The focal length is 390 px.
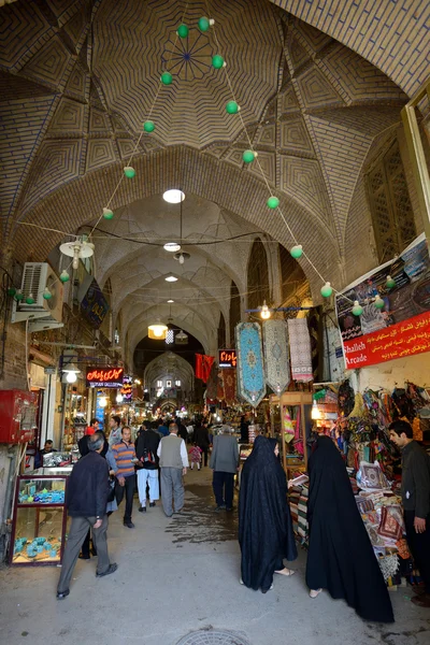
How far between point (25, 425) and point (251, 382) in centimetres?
401

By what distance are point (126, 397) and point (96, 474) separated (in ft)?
54.0

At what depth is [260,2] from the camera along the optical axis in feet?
18.2

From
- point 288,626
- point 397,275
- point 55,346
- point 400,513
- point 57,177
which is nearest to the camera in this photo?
point 288,626

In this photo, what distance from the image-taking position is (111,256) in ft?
44.2

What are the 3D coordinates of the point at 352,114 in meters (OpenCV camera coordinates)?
(2.06, -3.13, 5.92)

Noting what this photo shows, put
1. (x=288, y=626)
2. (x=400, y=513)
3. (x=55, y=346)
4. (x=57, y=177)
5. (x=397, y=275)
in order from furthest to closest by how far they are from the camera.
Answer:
(x=55, y=346), (x=57, y=177), (x=397, y=275), (x=400, y=513), (x=288, y=626)

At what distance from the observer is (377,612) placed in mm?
3012

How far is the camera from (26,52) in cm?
503

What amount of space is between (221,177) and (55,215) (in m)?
3.29

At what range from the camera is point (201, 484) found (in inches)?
364

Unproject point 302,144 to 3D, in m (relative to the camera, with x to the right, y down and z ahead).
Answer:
(1.50, -3.05, 6.76)

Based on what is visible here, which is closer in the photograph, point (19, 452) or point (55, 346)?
point (19, 452)

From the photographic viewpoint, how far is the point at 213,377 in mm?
19188

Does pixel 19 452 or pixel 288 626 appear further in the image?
pixel 19 452

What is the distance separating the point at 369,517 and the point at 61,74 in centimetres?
687

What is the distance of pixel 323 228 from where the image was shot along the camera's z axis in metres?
7.26

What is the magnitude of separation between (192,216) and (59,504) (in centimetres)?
972

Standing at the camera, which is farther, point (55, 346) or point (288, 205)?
point (55, 346)

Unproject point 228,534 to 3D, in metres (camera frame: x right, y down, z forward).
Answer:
(0.18, 2.83, 5.26)

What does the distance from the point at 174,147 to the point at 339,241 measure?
3.46 meters

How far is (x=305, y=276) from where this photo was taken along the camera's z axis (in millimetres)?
8789

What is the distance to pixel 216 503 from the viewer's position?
22.6ft
